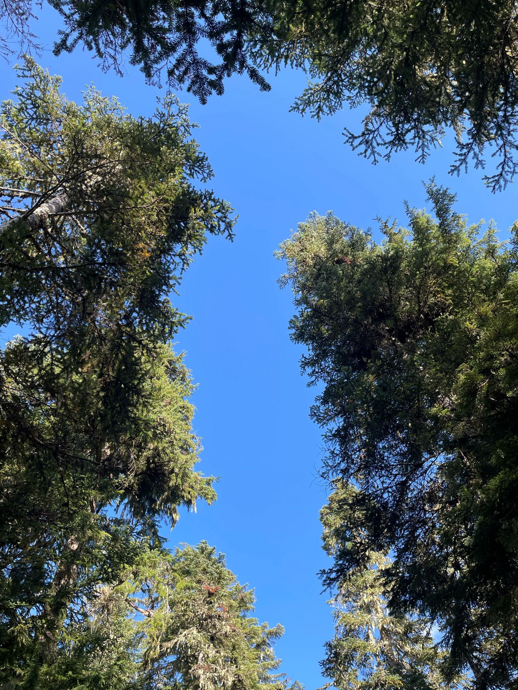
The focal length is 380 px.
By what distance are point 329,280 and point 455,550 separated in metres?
7.73

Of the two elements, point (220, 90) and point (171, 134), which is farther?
point (171, 134)

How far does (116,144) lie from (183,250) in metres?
2.90

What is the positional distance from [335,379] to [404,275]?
3455 millimetres

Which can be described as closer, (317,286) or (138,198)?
(138,198)

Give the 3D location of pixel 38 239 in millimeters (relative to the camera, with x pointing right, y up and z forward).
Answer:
(-4135, 1979, 7081)

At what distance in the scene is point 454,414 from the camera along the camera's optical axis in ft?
19.9

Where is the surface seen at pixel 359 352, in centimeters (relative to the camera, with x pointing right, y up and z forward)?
(305, -23, 1152)

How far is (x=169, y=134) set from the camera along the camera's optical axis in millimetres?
9598

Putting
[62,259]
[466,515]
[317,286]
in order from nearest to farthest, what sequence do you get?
[466,515]
[62,259]
[317,286]

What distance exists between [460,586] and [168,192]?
9.31 m

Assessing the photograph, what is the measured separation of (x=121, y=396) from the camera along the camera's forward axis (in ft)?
27.7

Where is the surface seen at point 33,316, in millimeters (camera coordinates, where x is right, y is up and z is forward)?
(-3903, 490, 6568)

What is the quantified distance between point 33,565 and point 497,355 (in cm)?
762

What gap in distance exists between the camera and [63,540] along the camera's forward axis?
23.0 ft

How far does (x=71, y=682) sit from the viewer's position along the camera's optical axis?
642 centimetres

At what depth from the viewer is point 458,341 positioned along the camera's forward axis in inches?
231

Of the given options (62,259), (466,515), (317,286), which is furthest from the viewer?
(317,286)

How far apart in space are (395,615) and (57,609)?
687cm

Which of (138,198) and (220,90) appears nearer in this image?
(220,90)

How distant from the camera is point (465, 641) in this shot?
6.83 m

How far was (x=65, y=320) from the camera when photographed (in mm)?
6966

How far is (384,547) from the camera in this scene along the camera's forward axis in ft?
30.1
